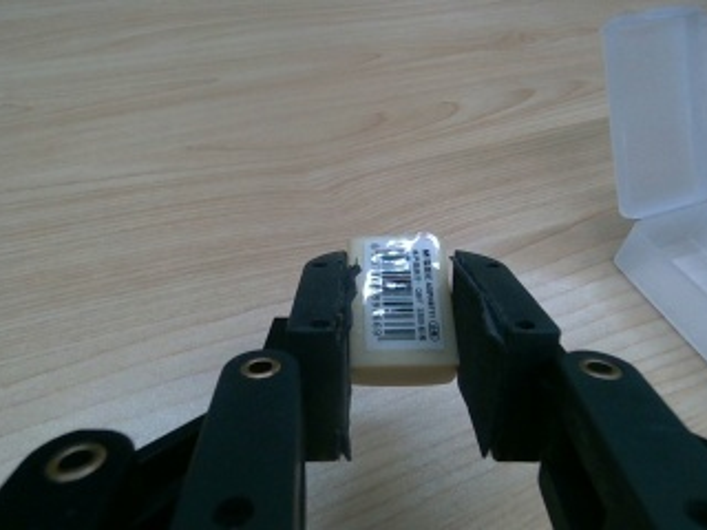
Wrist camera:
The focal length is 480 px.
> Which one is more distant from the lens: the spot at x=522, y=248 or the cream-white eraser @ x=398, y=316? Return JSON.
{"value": "spot at x=522, y=248"}
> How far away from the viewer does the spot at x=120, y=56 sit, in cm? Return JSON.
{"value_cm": 26.9}
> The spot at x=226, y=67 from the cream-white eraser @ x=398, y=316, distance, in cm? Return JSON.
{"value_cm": 22.4}
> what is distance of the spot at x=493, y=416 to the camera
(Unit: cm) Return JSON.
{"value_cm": 7.8}
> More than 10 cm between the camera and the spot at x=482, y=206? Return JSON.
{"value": true}
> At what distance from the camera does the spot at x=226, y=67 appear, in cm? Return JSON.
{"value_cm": 26.7}
